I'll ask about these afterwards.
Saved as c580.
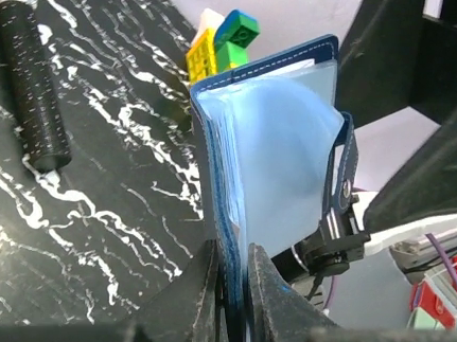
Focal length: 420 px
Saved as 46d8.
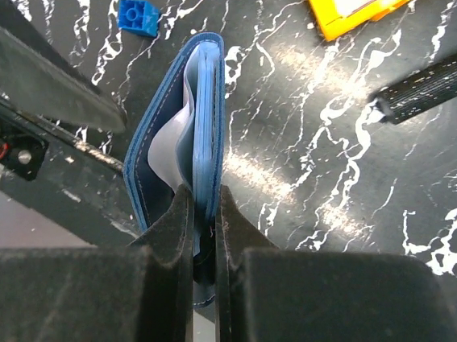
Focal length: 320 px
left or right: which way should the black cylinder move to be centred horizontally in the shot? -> Left
